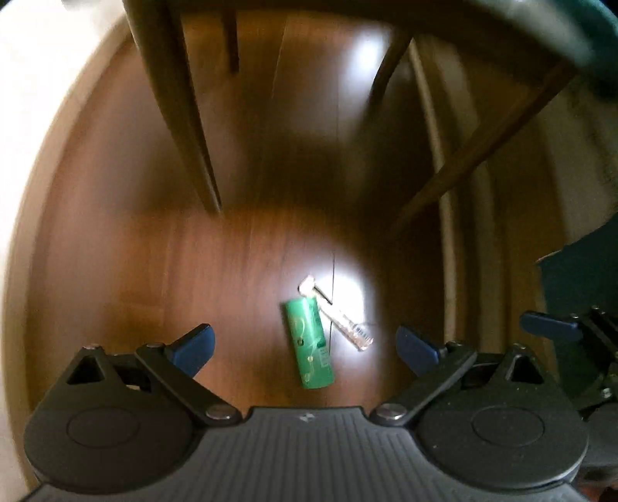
- I'm curious how wide the small green wrapper is. Use metres.
= 0.046
- The small green wrapper — depth? Use metres.
= 0.409
